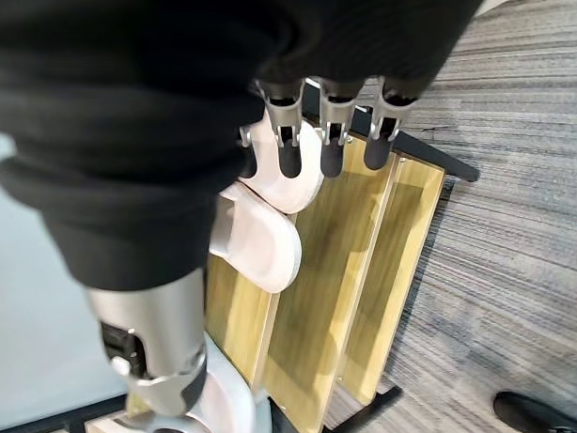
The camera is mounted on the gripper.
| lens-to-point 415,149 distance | 39.8 cm |
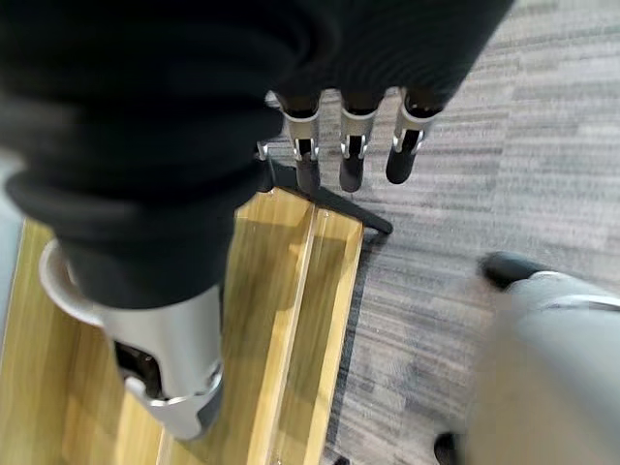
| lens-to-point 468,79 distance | 58.1 cm |
